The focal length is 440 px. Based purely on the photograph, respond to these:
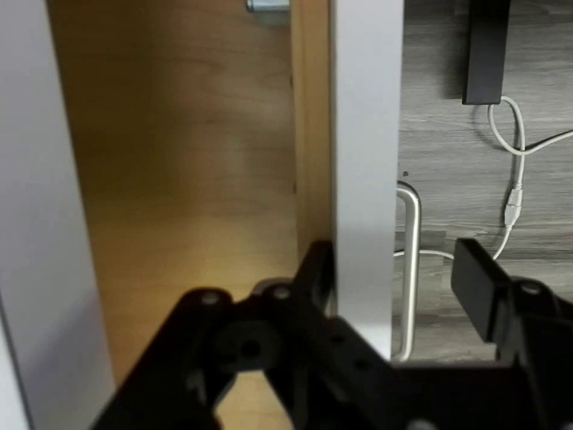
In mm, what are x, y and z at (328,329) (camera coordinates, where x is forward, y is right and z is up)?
(98, 10, -26)

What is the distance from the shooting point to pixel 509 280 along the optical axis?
127 millimetres

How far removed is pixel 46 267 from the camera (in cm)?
10.6

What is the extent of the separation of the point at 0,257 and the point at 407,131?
0.923 metres

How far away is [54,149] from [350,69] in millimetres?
78

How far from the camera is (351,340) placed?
9.4 cm

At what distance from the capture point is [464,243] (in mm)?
154

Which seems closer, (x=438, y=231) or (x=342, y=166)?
(x=342, y=166)

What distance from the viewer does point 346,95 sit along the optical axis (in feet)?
0.404

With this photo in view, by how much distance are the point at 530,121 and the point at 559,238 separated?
0.969 feet

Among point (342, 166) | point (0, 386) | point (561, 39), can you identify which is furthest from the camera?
point (561, 39)

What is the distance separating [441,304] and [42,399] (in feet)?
3.516

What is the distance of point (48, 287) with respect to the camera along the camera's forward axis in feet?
0.350

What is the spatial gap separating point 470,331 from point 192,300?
3.670ft

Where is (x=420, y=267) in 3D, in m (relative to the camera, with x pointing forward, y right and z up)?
(1.036, 0.322, -0.127)

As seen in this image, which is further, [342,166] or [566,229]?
[566,229]

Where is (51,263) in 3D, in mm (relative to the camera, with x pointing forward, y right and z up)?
(108, -56, -11)

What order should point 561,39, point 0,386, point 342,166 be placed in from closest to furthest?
point 0,386 < point 342,166 < point 561,39

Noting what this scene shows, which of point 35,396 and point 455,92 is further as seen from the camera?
point 455,92

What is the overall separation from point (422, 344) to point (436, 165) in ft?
1.522

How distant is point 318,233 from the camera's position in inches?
6.05

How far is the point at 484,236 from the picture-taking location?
100.7 centimetres

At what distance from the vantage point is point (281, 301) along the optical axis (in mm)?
121
